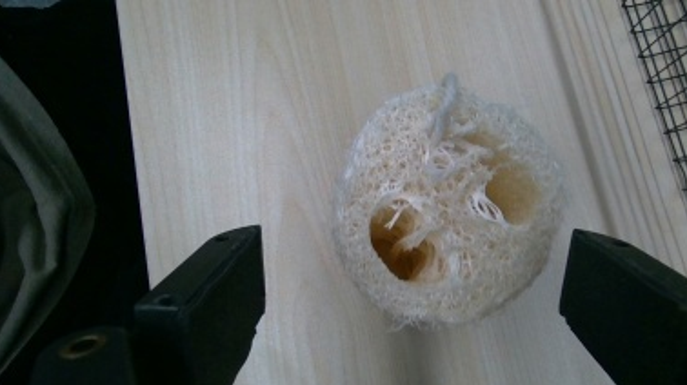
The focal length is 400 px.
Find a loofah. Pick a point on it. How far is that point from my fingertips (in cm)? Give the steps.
Where the fingertips would meet: at (404, 248), depth ≈ 11.2 cm
Loofah: at (448, 195), depth ≈ 9.9 cm
Forward = object depth - fingertip depth = 9.9 - 11.2 = -1.3 cm
Right of the fingertips ≈ 1.0 cm
Down from the fingertips ≈ -1.4 cm
Straight-line distance = sqrt(forward^2 + right^2 + down^2) = sqrt((-1.3)^2 + 1.0^2 + (-1.4)^2) = 2.2 cm
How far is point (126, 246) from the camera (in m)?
0.289
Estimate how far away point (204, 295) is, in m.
0.069
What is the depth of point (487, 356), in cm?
16.9
